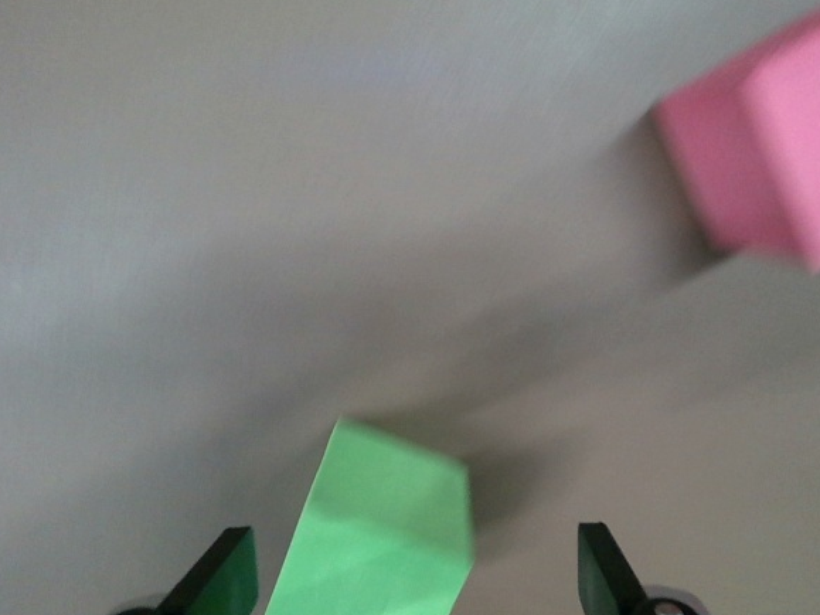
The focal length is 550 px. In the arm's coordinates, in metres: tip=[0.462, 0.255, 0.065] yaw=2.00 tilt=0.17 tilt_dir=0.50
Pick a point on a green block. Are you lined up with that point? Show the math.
Green block: at (374, 564)
Going straight down, the gripper lands at: (425, 427)
Gap right in the image ≈ -0.015 m
Gap up in the image ≈ -0.018 m
Image right, in the arm's axes = (cos(yaw), sin(yaw)) = (cos(2.00), sin(2.00)) = (-0.416, 0.909)
Image up, in the arm's axes = (-sin(yaw), cos(yaw)) = (-0.909, -0.416)
Move = gap right × image right + gap up × image up = -0.015 × (-0.416, 0.909) + (-0.018) × (-0.909, -0.416) = (0.023, -0.006) m
Goal = tip + move = (0.462, 0.255) + (0.023, -0.006) = (0.485, 0.249) m
Distance to move = √(0.023² + (-0.006)²) = 0.024 m
Lined up (within 0.02 m)? 0.024 ≥ 0.02, so no
